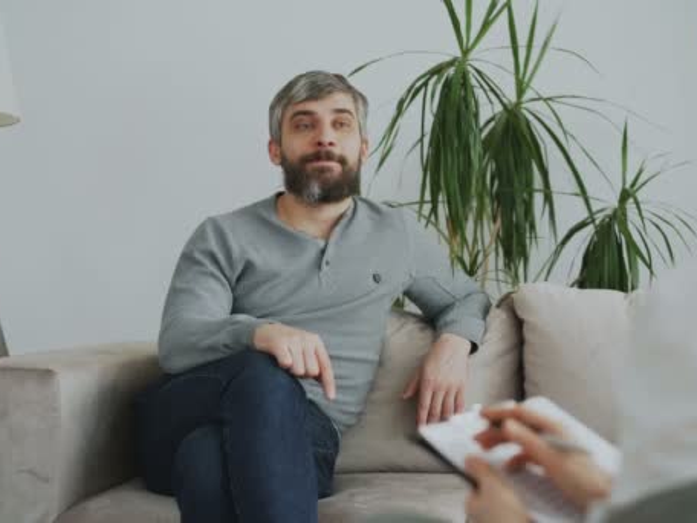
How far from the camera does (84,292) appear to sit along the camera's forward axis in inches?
121

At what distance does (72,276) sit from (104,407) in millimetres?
1258

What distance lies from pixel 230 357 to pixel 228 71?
1.40 meters

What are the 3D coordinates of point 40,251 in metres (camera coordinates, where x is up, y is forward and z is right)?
(0.03, 3.09, -0.99)

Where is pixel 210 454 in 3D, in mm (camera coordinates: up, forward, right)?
(-328, 1641, -235)

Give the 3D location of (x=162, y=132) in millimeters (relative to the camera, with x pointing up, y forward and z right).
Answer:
(400, 2996, -576)

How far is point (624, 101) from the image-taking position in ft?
9.15

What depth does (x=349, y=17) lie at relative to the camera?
115 inches

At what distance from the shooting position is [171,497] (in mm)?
1820

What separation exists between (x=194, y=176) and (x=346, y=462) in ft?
4.16

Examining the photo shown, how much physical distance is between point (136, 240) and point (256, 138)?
50 cm

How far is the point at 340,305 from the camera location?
6.81 feet

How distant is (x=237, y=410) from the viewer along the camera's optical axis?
5.36 ft

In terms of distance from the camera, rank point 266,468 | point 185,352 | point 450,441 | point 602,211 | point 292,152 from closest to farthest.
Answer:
1. point 450,441
2. point 266,468
3. point 185,352
4. point 292,152
5. point 602,211

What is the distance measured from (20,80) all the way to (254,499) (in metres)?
2.03

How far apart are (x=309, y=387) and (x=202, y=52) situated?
4.64ft

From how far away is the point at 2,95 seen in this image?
2.32 m

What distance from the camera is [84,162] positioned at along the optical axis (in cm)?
306

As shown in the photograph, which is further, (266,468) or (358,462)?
(358,462)

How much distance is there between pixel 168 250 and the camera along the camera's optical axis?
3032mm

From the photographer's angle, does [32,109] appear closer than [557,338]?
No

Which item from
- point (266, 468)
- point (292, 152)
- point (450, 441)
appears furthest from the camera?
point (292, 152)
